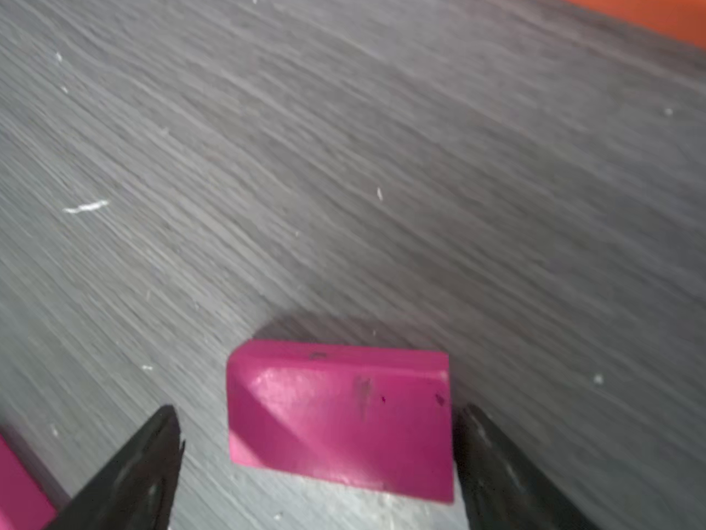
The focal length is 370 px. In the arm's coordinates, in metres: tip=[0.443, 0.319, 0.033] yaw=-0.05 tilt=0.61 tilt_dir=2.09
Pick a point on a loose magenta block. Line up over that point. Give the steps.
Loose magenta block: pixel (339, 415)
Where the gripper would land: (327, 422)
Gap right in the image ~ 0.007 m
Gap up in the image ~ 0.007 m
Image right, in the arm's axes = (cos(yaw), sin(yaw)) = (cos(-0.05), sin(-0.05)) = (0.999, -0.050)
Image up, in the arm's axes = (-sin(yaw), cos(yaw)) = (0.050, 0.999)
Move = gap right * image right + gap up * image up = 0.007 * (0.999, -0.050) + 0.007 * (0.050, 0.999) = (0.007, 0.007) m
Goal = tip + move = (0.443, 0.319) + (0.007, 0.007) = (0.450, 0.326) m
Distance to move = sqrt(0.007**2 + 0.007**2) = 0.010 m
Lined up before the move (within 0.02 m)? 0.010 < 0.02, so yes
